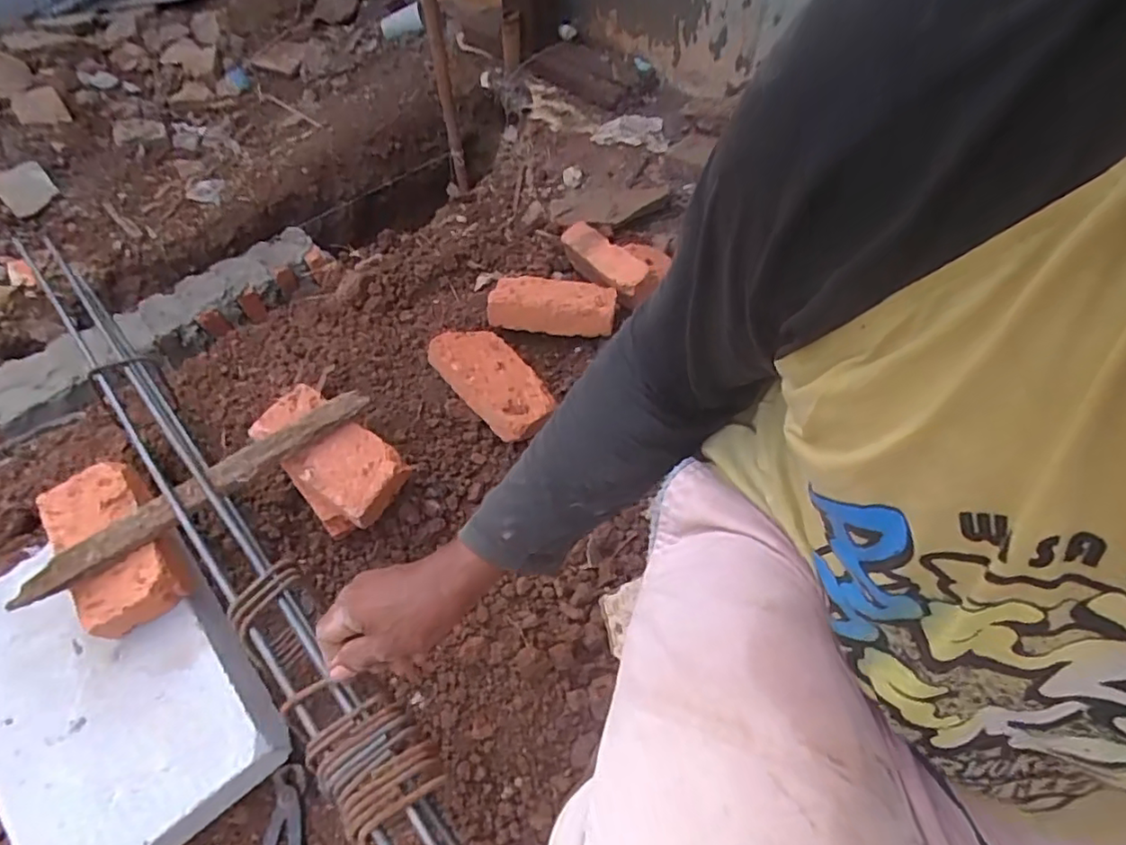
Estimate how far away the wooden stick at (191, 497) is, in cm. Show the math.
Edge pixels: (6, 604), (368, 397)
Physical span ≈ 40.1 cm
Apparent span = √((368 - 6)² + (604 - 397)²) = 417 px
Focal length ≈ 620 px
Distance from the camera = focal length × physical span / apparent span = 620 × 40.1 / 417 = 59.6 cm
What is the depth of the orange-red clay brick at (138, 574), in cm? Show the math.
Edge pixels: (75, 474), (146, 623)
Physical span ≈ 15.6 cm
Apparent span = √((146 - 75)² + (623 - 474)²) = 165 px
Distance from the camera = focal length × physical span / apparent span = 620 × 15.6 / 165 = 58.6 cm
